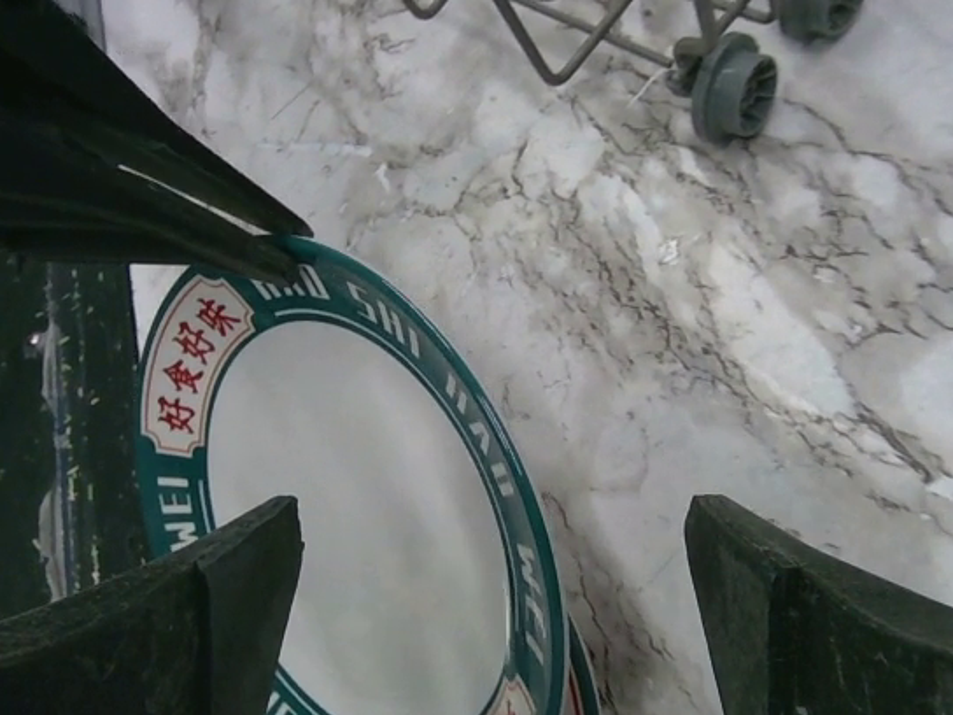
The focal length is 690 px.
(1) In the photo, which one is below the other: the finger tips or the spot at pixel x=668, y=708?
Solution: The spot at pixel x=668, y=708.
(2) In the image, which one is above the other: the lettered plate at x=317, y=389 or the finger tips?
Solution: The lettered plate at x=317, y=389.
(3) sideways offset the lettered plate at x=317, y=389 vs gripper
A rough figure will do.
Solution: Left by 6 centimetres.
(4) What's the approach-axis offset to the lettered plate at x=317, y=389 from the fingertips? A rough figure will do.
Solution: 7 centimetres.
